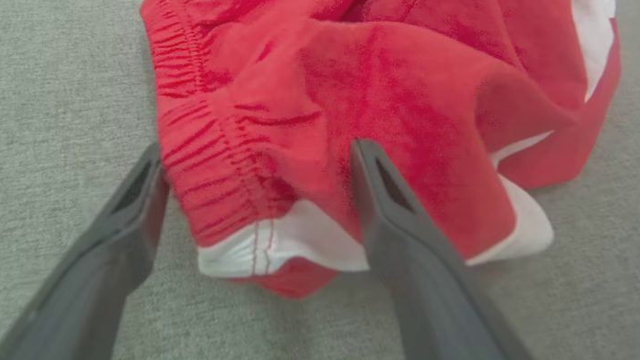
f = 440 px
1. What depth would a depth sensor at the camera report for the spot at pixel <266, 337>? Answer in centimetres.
About 14.7 cm
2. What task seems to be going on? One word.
Grasping
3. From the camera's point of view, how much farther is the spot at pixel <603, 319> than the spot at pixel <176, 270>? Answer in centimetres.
About 3.2 cm
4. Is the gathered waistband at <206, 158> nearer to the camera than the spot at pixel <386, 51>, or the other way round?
The gathered waistband at <206, 158>
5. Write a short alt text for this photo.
A gripper reaches toward red and white shorts lying on a grey surface.
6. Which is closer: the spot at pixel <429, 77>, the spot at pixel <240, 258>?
The spot at pixel <240, 258>
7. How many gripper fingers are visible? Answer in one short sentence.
There are two gripper fingers visible.
